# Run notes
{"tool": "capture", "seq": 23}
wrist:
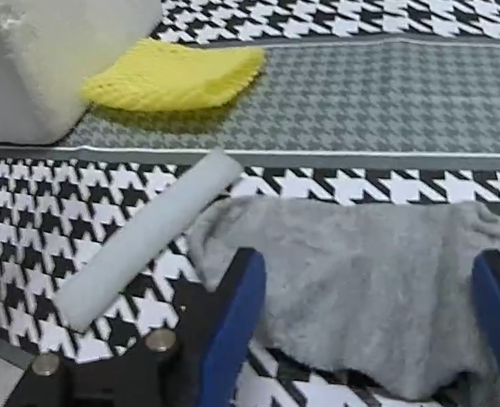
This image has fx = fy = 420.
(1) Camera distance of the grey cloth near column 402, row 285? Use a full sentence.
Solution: The z-distance from the camera to the grey cloth near column 402, row 285 is 12.8 cm.
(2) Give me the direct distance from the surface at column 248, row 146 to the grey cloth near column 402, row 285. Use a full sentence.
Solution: Measured in 3D, the distance from the surface at column 248, row 146 to the grey cloth near column 402, row 285 is 11.1 cm.
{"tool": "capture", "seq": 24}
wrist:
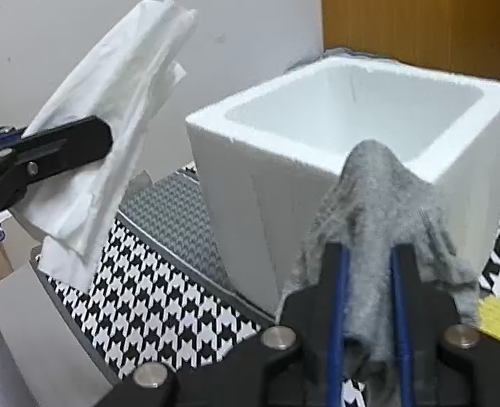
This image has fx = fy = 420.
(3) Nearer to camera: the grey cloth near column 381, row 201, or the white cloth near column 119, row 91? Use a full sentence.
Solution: Of the two, the grey cloth near column 381, row 201 and the white cloth near column 119, row 91, the one nearest the camera is the grey cloth.
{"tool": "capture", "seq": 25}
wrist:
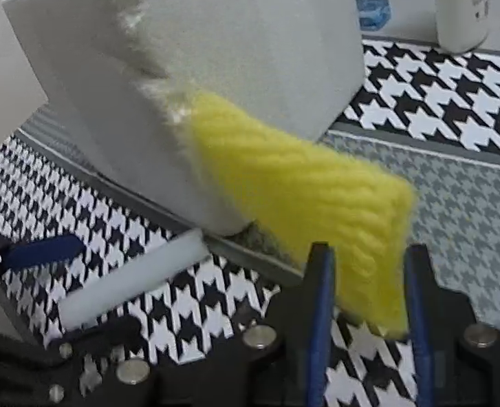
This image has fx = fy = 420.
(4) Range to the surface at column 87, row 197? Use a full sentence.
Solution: The distance from the camera to the surface at column 87, row 197 is 31.9 cm.
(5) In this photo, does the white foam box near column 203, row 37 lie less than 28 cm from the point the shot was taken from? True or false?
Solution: True
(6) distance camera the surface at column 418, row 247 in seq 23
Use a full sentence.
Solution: The camera sees the surface at column 418, row 247 in seq 23 at a depth of 13.2 cm.
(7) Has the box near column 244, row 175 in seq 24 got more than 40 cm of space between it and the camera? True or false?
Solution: False
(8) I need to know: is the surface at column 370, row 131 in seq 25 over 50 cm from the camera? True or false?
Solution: False
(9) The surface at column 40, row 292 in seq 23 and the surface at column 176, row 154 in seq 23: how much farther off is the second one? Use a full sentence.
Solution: The surface at column 176, row 154 in seq 23 is farther from the camera than the surface at column 40, row 292 in seq 23 by 3.6 cm.
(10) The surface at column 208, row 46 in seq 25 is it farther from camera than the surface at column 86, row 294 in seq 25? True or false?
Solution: False
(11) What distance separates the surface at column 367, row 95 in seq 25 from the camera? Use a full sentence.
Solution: Seen from the camera, the surface at column 367, row 95 in seq 25 lies at a depth of 28.8 cm.
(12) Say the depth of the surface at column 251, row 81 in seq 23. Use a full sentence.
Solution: The distance between the lens and the surface at column 251, row 81 in seq 23 is 24.7 cm.
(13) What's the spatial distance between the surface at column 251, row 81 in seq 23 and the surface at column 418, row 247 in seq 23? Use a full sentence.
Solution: A string stretched from the surface at column 251, row 81 in seq 23 to the surface at column 418, row 247 in seq 23 would measure 15.5 cm.
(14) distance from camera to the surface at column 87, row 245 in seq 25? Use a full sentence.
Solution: The camera is separated from the surface at column 87, row 245 in seq 25 by 28.3 cm.
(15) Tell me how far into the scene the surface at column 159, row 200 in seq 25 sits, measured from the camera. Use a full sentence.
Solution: The surface at column 159, row 200 in seq 25 has a depth from the camera of 26.7 cm.
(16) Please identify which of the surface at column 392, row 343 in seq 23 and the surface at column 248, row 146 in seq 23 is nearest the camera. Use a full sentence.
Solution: In the comparison between the surface at column 392, row 343 in seq 23 and the surface at column 248, row 146 in seq 23, the closer to the camera is the surface at column 392, row 343 in seq 23.
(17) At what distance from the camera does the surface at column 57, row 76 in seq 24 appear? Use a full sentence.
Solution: The surface at column 57, row 76 in seq 24 is at a depth of 102.1 cm.
